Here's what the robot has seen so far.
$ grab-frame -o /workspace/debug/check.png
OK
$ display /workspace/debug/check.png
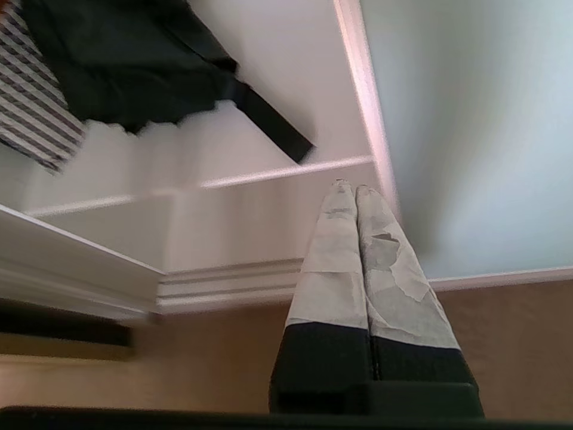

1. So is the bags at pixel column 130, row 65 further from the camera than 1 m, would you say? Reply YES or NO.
NO.
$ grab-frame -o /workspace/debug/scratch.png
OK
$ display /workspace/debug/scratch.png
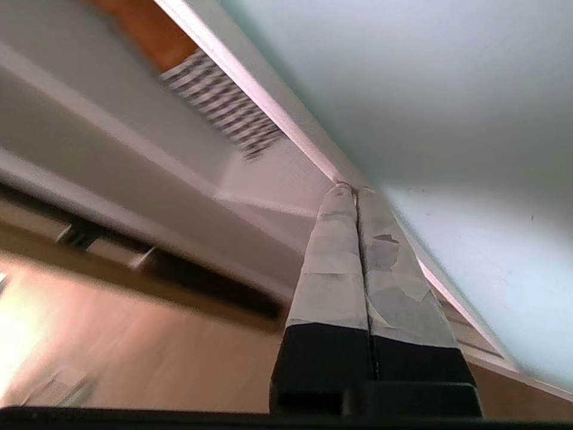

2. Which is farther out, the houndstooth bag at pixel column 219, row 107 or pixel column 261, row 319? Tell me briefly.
Farther: pixel column 261, row 319
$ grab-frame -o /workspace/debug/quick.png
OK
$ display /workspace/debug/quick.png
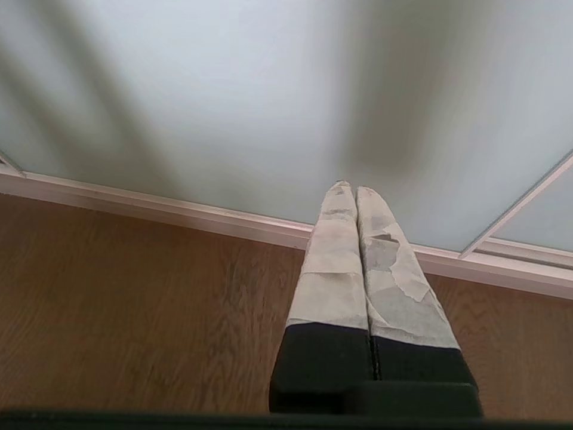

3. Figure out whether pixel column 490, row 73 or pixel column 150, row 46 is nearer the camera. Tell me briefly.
Should be pixel column 490, row 73.
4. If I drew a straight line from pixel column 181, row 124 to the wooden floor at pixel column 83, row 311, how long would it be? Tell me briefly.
Looks like 0.430 m.
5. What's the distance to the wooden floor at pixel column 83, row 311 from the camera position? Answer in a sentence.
The wooden floor at pixel column 83, row 311 sits about 0.734 m away.
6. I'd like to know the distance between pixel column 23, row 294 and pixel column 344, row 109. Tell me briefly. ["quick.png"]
Around 0.713 m.
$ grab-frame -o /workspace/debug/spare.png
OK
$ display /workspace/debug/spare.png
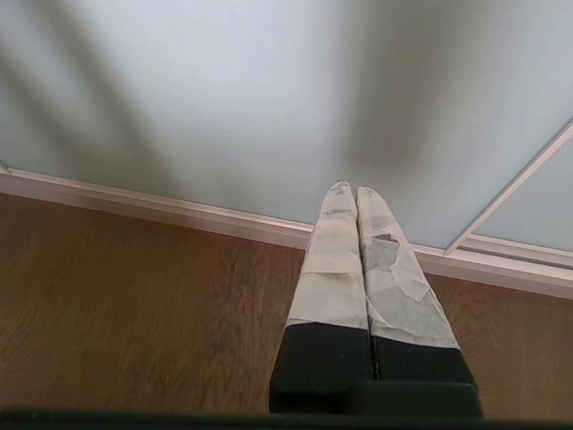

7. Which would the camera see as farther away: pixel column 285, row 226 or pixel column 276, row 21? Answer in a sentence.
I'd go with pixel column 285, row 226.
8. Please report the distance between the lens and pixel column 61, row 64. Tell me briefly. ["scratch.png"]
Somewhere near 0.548 m.
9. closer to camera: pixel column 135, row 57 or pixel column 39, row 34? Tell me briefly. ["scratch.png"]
Pixel column 39, row 34, it seems.
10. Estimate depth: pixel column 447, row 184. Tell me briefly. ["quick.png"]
0.528 m, roughly.
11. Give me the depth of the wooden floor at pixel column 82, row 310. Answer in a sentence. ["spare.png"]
Its depth is about 0.734 m.
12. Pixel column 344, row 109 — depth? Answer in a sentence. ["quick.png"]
I'd say 0.441 m.
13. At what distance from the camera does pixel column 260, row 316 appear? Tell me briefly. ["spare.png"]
Looks like 0.716 m.
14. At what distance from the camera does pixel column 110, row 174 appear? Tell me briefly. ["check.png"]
Estimated at 0.761 m.
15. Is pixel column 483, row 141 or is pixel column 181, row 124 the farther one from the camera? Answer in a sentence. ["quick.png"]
It would be pixel column 181, row 124.
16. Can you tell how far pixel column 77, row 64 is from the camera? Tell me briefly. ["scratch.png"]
Close to 0.561 m.
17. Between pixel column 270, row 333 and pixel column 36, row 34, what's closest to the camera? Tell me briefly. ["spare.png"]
Pixel column 36, row 34, by the look of it.
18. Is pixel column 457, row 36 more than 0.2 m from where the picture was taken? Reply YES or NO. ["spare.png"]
YES.
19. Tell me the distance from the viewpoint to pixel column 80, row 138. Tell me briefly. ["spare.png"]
Approximately 0.634 m.
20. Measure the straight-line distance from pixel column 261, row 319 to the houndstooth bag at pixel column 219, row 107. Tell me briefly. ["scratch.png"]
Best guess: 0.786 m.
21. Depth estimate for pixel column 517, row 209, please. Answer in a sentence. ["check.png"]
It's 0.588 m away.
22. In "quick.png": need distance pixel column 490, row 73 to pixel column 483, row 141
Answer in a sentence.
That's roughly 0.106 m.
